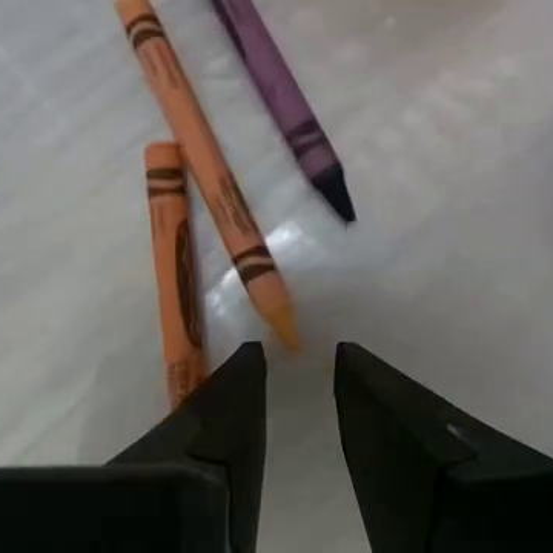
In the wrist view, how should the gripper be shifted to sit in line with the loose crayons at pixel 203,169? Left: 2.1 centimetres, up: 4.1 centimetres.
If we only count the gripper's forward direction, how far is the loose crayons at pixel 203,169 from the fingertips? 1.6 centimetres.
